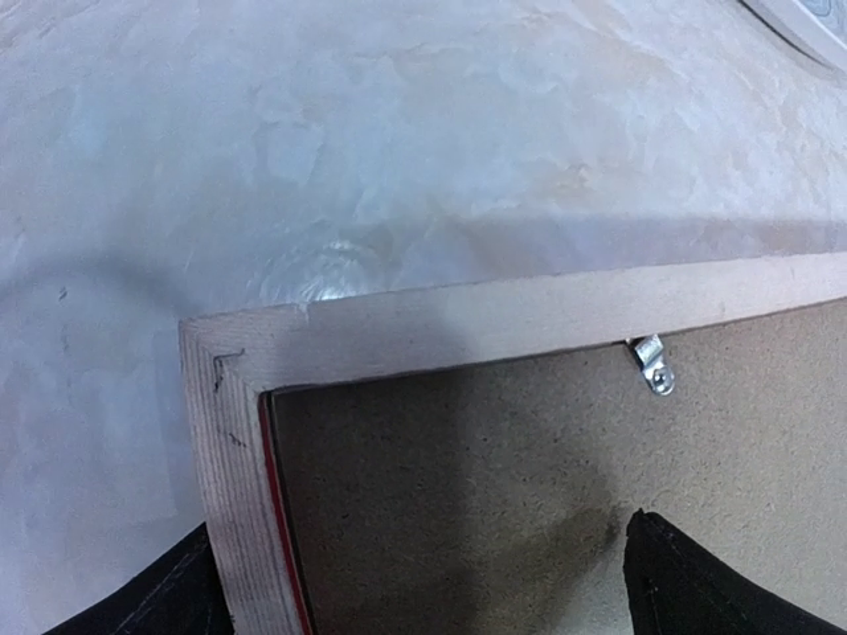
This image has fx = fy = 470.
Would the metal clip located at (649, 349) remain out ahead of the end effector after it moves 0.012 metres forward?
Yes.
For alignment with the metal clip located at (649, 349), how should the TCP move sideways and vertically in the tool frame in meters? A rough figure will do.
Right 0.05 metres, up 0.03 metres.
